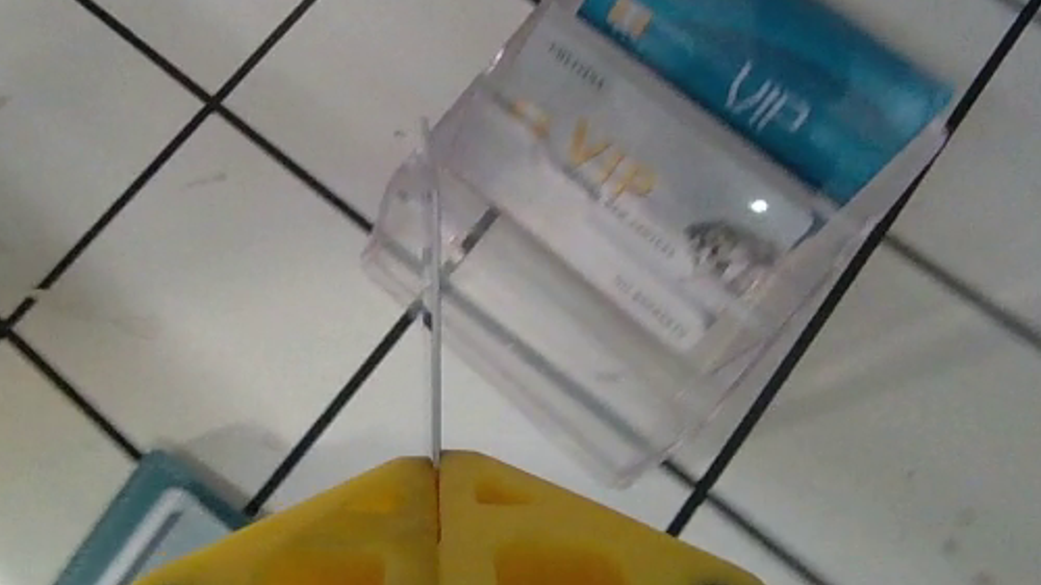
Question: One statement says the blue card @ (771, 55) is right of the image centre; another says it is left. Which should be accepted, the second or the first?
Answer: the first

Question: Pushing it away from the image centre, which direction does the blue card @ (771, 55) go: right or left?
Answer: right

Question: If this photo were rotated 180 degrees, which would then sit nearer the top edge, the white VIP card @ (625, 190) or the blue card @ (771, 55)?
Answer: the white VIP card

